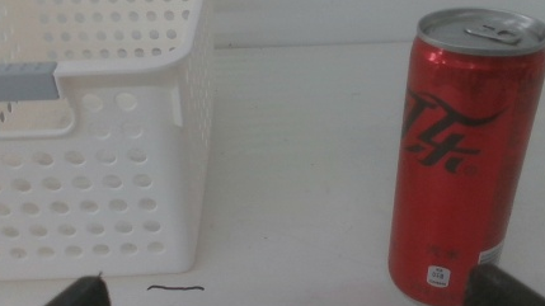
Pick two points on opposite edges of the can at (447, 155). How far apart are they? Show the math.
Real size: about 5.2 cm
Edge pixels: (400, 148), (521, 168)
Size in the image = sqrt((521 - 400)^2 + (168 - 148)^2) = 123 px
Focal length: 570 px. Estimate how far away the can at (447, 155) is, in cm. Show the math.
Depth = focal length * real size / size in the image = 570 * 5.2 / 123 = 24.1 cm
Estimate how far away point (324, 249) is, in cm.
34.6
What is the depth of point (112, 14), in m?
0.479
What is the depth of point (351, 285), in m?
0.322
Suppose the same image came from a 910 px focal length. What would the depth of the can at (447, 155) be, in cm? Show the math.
Depth = focal length * real size / size in the image = 910 * 5.2 / 123 = 38.5 cm
